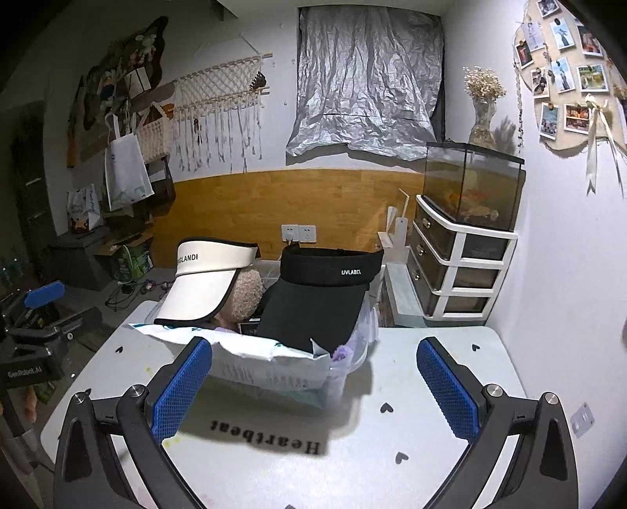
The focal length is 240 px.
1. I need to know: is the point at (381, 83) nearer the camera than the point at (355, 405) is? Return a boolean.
False
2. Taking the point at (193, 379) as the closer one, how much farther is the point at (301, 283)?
Approximately 297mm
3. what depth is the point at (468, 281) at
Approximately 573mm
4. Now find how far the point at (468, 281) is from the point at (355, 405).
Approximately 443mm
